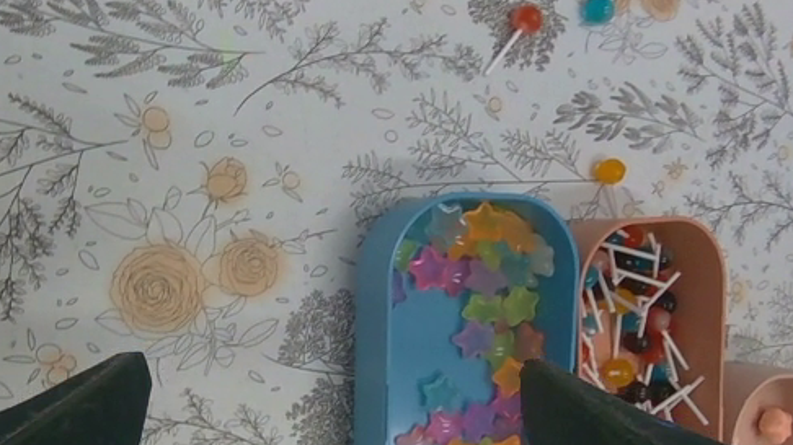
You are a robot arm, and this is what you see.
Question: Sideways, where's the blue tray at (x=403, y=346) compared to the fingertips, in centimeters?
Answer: right 3.3

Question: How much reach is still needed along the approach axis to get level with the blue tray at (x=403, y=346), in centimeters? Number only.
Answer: 10.2

